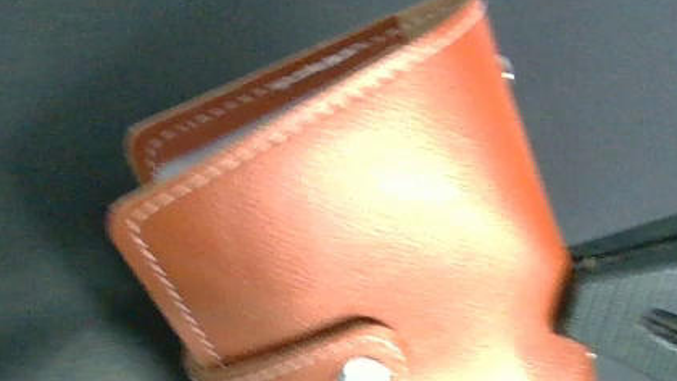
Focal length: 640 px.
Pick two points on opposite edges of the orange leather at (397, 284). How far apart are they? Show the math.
True span ≈ 7.7 cm
Edge pixels: (191, 374), (552, 217)
Span in pixels = √((552 - 191)² + (374 - 217)²) = 394 px
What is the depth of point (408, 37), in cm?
10.6
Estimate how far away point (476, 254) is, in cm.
11.8
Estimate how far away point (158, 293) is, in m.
0.111
